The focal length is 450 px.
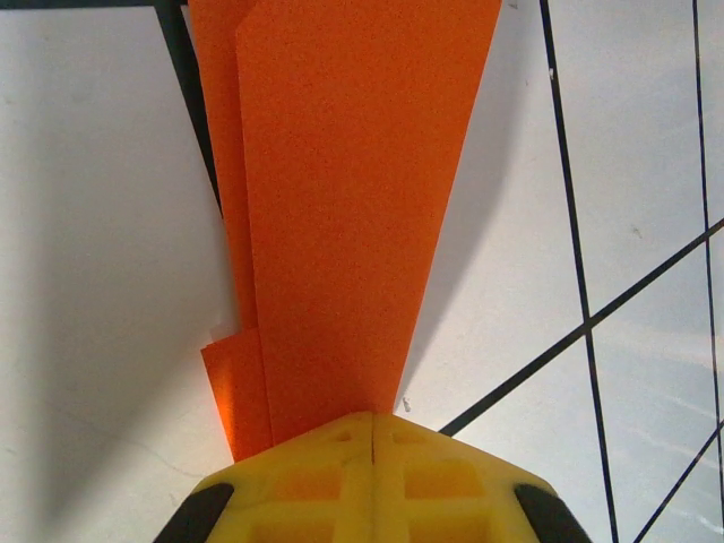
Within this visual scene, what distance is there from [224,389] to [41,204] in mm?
39

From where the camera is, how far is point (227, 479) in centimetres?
6.6

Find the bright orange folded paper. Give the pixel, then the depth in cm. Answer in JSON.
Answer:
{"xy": [352, 204], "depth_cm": 8.7}

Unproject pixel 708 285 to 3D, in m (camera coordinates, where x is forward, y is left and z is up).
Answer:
(0.199, -0.157, -0.005)

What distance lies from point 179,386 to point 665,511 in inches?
8.45

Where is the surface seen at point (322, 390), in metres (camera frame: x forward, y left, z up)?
(0.087, 0.007, -0.023)

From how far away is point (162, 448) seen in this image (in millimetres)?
73

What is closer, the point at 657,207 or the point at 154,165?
the point at 154,165

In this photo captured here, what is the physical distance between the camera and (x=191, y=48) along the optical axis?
0.232 ft

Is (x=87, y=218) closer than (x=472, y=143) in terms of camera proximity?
Yes

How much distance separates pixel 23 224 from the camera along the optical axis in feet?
0.20

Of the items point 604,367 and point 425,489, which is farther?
point 604,367

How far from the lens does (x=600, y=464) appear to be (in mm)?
154

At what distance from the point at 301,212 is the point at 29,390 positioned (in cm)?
4.9

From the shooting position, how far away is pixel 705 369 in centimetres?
20.4

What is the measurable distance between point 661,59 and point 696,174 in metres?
0.05

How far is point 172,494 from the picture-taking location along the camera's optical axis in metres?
0.07

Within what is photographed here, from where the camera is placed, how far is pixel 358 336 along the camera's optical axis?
0.298ft
